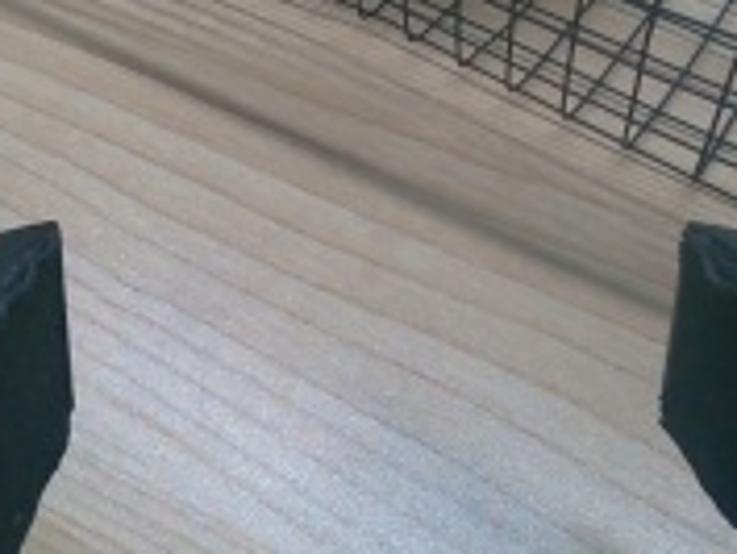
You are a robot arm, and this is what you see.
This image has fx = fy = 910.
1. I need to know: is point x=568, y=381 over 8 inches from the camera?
No
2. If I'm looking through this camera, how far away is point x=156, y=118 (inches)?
7.5
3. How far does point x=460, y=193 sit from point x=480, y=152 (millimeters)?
11
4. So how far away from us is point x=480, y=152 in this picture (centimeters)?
17.8
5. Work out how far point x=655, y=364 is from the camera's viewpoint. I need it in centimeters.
15.0
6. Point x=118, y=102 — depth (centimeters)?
19.3
